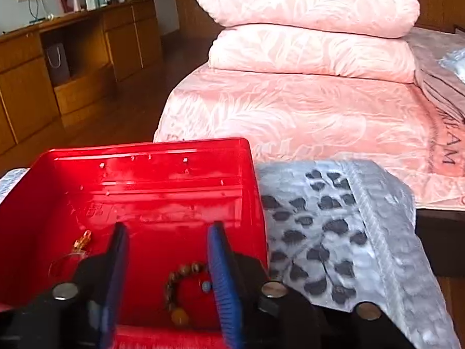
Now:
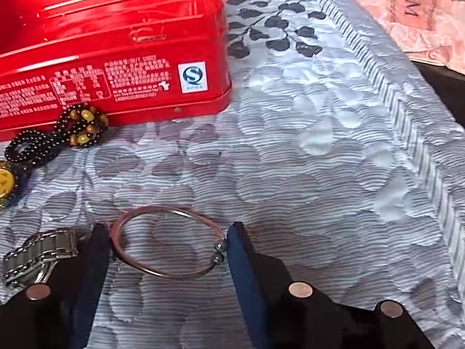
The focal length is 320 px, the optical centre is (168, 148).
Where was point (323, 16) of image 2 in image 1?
[363, 239]
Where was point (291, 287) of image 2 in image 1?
on the gripper
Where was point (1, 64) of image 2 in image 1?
hidden
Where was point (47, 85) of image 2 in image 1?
hidden
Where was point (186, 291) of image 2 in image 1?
out of view
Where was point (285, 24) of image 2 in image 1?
[326, 255]
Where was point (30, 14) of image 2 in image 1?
[74, 187]
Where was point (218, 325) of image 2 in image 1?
out of view
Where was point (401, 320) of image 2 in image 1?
on the gripper
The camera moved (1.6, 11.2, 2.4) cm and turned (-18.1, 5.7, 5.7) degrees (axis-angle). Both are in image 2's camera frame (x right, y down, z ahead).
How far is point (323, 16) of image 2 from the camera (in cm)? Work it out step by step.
Match in image 1: (363, 239)
Lens distortion: too large to triangulate
Depth ≈ 26.8 cm
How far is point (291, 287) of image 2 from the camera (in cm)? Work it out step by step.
Match in image 1: it moves with the camera, so can't triangulate
Depth ≈ 7.5 cm
